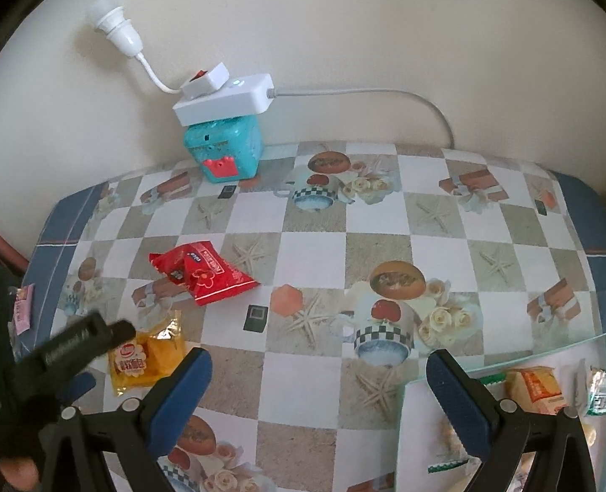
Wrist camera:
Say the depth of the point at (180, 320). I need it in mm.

Roughly 233 millimeters.

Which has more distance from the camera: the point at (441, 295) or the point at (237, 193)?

The point at (237, 193).

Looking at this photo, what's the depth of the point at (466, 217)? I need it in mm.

Roughly 250 millimeters.

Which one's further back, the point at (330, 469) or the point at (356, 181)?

The point at (356, 181).

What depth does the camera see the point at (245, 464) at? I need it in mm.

Roughly 155 millimeters.

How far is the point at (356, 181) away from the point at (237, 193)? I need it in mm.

Roughly 144 millimeters.

